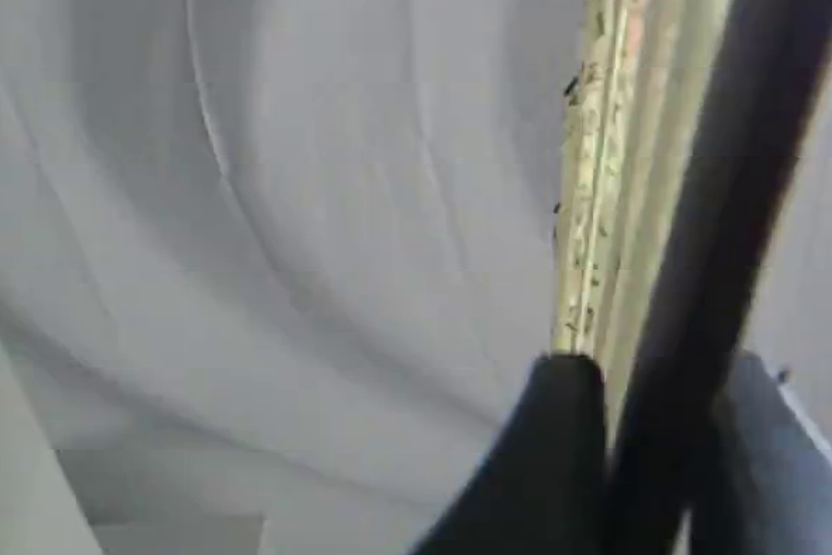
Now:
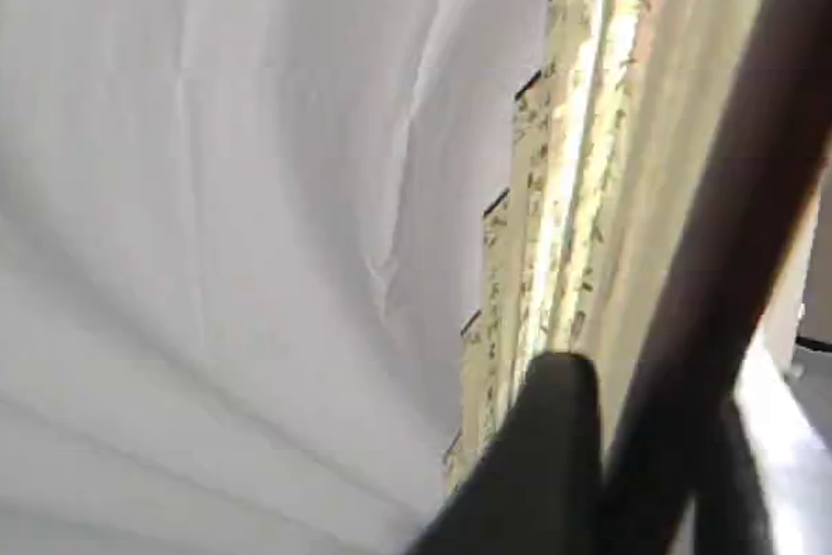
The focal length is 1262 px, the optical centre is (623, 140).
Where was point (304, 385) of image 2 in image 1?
hidden
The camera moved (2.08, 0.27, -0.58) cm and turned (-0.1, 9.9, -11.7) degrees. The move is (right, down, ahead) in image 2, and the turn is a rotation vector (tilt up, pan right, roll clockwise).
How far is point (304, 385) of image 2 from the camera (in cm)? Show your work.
Same point in image 1: hidden, so can't triangulate
Depth ≈ 201.8 cm
